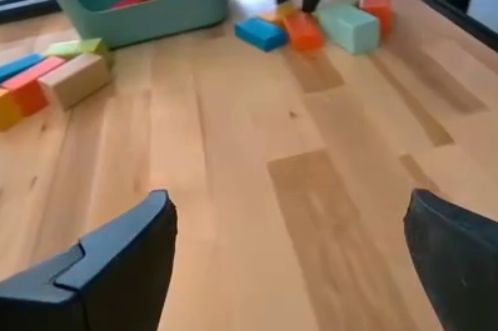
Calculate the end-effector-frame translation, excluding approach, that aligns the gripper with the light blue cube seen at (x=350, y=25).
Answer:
Right: 3.3 inches; up: 1.0 inches.
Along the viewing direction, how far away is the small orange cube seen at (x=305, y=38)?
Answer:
~16.6 inches.
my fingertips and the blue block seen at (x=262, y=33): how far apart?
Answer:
~14.0 inches.
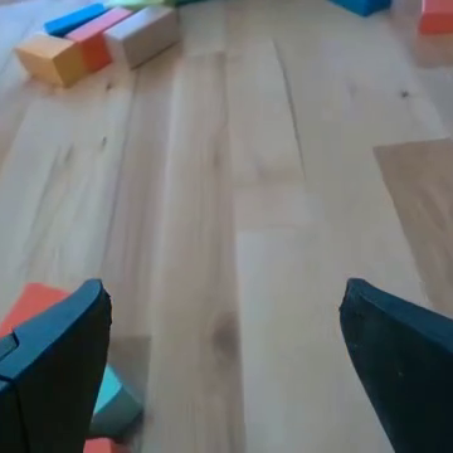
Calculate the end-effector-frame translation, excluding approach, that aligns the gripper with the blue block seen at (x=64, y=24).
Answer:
Left: 5.0 inches; up: 4.2 inches.
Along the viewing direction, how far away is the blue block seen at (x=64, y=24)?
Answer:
~15.1 inches.
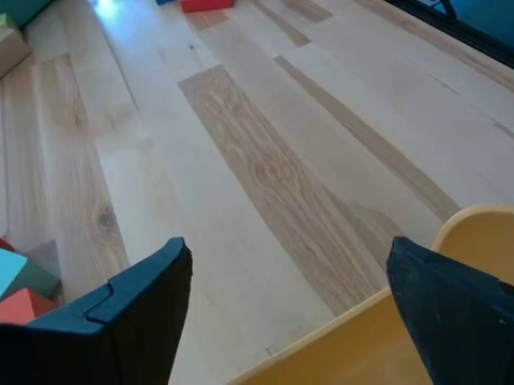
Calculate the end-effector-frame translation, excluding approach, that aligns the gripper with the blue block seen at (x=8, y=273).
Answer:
Left: 5.9 inches; down: 2.0 inches.
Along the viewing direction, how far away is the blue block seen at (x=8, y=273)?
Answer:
~7.6 inches.
